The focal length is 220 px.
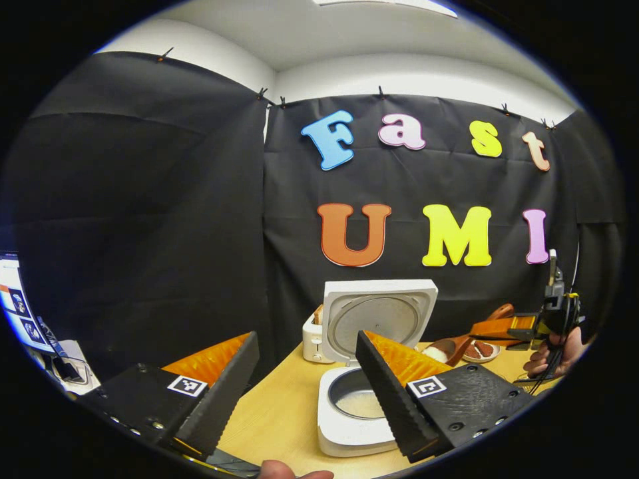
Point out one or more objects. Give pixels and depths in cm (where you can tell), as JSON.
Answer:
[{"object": "white toaster", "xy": [313, 340], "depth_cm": 62.8}, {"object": "white rice cooker", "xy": [350, 415]}, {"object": "wooden spoon", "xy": [446, 347]}]

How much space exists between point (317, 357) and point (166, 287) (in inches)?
23.29

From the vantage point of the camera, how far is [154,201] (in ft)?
1.759

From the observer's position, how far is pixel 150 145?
1.553ft

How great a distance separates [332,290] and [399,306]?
5.78 inches

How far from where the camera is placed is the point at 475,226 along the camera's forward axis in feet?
2.555

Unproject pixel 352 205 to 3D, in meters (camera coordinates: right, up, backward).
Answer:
(0.147, 0.170, -0.931)

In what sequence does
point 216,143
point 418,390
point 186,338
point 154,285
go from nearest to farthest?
point 418,390, point 154,285, point 186,338, point 216,143

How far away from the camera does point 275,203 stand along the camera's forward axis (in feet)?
3.267

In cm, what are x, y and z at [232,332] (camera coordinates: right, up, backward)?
(-38.2, -46.8, -79.9)

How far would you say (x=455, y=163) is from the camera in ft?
2.603

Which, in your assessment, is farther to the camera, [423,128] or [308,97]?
[308,97]

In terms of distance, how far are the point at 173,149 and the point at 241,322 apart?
864mm

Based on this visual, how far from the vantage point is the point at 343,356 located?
0.431m

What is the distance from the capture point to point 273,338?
1.018 m

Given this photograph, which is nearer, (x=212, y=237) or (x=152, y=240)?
(x=152, y=240)

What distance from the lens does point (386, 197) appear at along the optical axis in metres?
0.894

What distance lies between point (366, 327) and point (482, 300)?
2.438 feet
